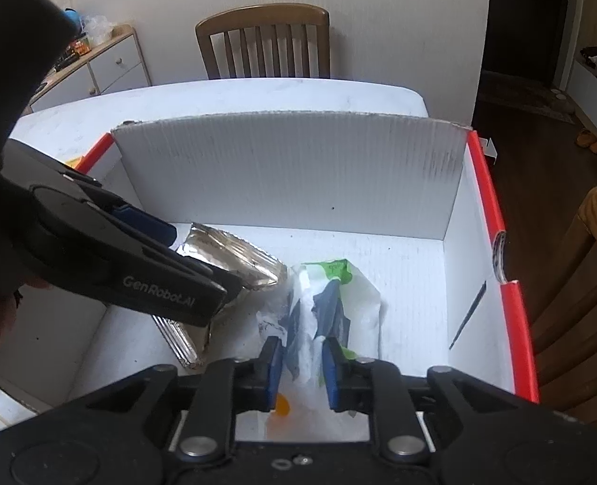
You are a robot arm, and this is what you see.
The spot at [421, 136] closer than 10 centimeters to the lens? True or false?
false

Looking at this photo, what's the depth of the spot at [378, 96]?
47.0 centimeters

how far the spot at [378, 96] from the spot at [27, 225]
47.8 centimeters

